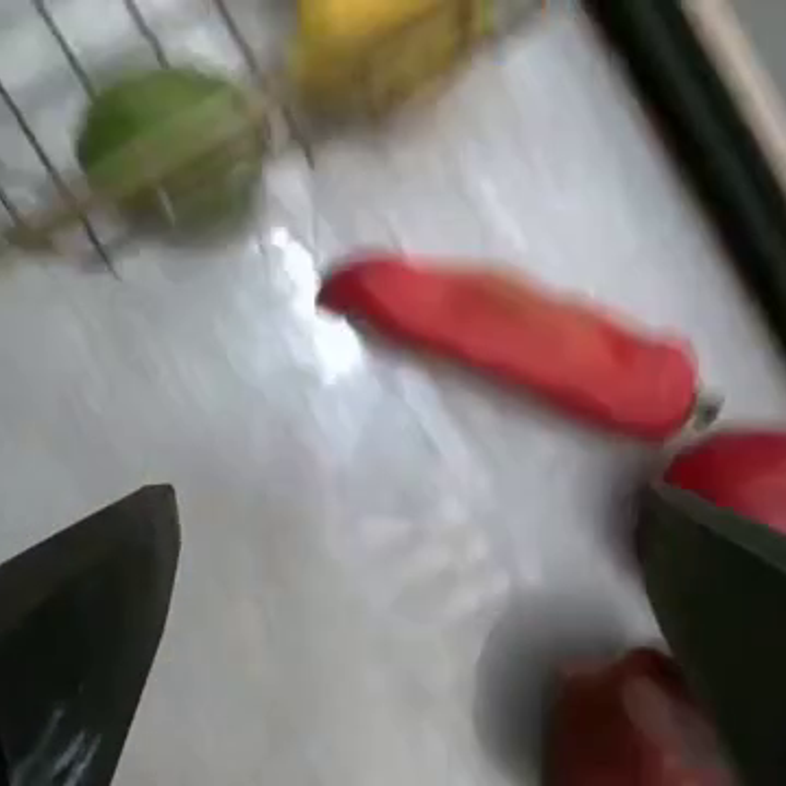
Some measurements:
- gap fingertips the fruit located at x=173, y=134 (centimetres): 15.0
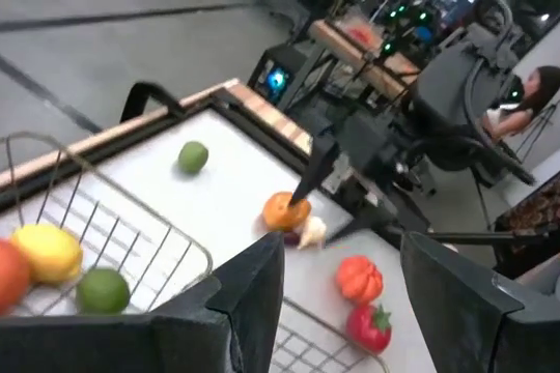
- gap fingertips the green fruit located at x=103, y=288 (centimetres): 33.4
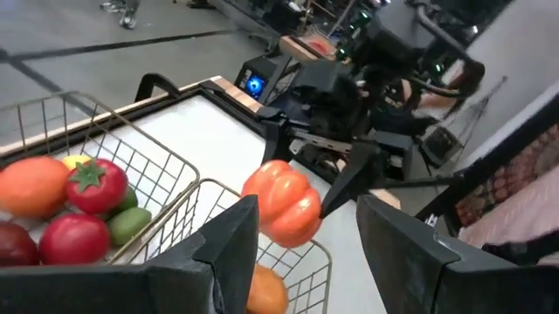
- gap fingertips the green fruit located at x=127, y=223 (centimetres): 36.5
